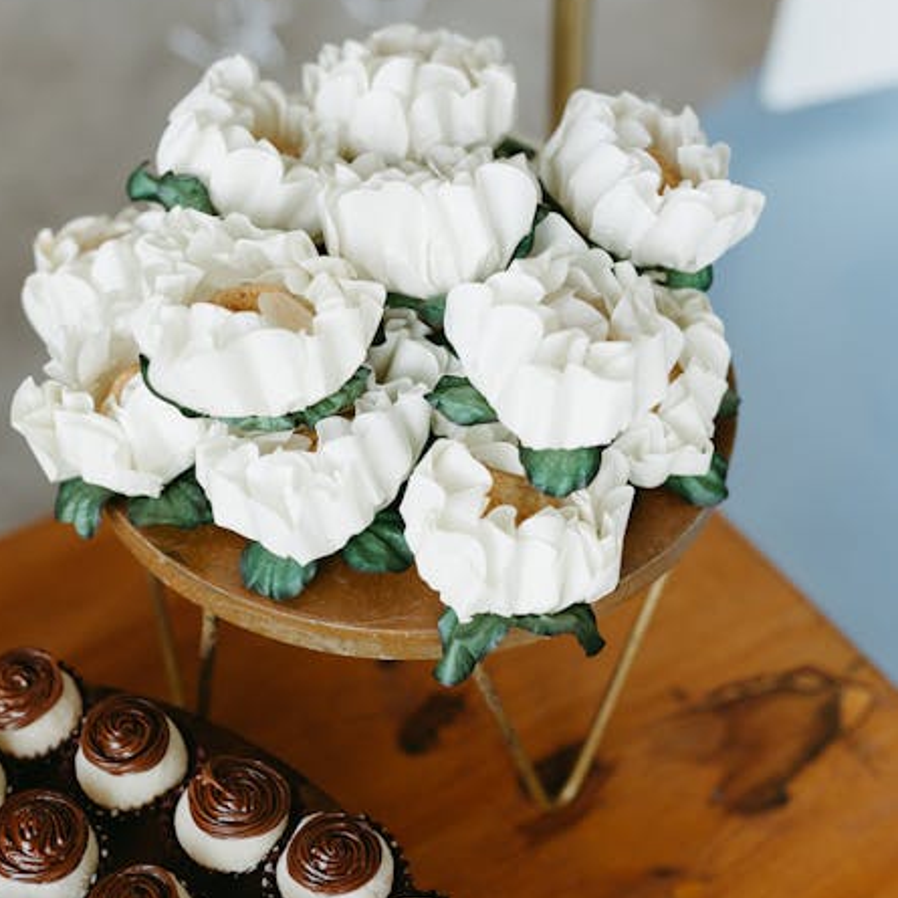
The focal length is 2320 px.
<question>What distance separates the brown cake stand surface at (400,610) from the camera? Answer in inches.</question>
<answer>The depth at the brown cake stand surface at (400,610) is 23.3 inches.</answer>
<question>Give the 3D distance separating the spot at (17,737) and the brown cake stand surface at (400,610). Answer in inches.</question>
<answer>The distance of the spot at (17,737) from the brown cake stand surface at (400,610) is about 4.8 inches.</answer>
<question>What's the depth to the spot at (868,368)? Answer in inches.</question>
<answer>Looking through the camera, the spot at (868,368) is about 34.3 inches away.</answer>
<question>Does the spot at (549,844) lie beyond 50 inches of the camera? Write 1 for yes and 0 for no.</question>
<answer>0</answer>
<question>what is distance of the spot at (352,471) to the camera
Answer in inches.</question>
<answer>Along the camera's viewing axis, the spot at (352,471) is 22.6 inches out.</answer>
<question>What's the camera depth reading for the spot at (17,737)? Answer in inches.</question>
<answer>Along the camera's viewing axis, the spot at (17,737) is 25.2 inches out.</answer>
